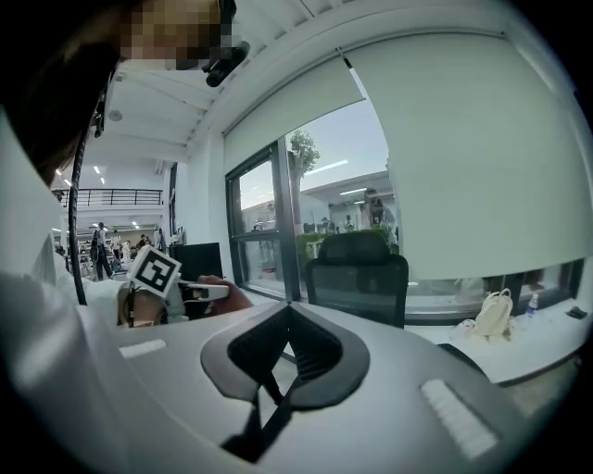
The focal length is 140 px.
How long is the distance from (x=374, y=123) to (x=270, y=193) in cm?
103.4

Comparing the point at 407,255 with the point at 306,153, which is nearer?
the point at 407,255

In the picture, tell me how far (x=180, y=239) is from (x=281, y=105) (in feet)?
8.894

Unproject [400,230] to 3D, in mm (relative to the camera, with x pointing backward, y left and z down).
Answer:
(-666, -592, -22)

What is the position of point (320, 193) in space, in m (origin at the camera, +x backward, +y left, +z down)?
(-1.011, -0.195, -0.300)

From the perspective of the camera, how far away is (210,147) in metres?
1.528

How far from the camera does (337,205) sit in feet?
3.091

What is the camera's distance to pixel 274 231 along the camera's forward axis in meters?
1.272

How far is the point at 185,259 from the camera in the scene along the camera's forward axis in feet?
2.828

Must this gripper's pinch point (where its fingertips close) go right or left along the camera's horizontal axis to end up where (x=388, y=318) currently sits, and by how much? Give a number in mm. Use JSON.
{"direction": "right", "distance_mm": 427}

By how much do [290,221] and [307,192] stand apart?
0.929 feet

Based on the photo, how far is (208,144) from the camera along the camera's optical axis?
4.988 feet

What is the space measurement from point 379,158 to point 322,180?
1.345ft

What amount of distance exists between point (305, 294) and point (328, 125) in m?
1.410

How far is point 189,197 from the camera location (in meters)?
1.988

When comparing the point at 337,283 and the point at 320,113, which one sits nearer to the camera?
the point at 337,283

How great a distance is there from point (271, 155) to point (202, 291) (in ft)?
4.255

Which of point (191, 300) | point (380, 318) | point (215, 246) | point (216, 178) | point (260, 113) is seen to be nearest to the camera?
point (191, 300)

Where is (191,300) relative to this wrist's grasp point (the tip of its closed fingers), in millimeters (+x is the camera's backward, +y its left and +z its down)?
(-116, 193, 77)

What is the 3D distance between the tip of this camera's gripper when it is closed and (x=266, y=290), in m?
1.494

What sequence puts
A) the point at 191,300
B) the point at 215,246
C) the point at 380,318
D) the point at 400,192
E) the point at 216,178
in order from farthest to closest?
1. the point at 216,178
2. the point at 215,246
3. the point at 400,192
4. the point at 380,318
5. the point at 191,300

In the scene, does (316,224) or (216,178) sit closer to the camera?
(316,224)

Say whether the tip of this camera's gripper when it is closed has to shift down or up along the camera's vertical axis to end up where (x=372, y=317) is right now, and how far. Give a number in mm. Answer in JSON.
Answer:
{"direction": "down", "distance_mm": 321}

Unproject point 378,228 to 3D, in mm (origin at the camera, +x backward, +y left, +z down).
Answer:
(-792, -525, -37)

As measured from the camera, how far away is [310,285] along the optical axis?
700mm

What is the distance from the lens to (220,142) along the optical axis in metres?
1.633

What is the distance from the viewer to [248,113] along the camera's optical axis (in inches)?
52.06
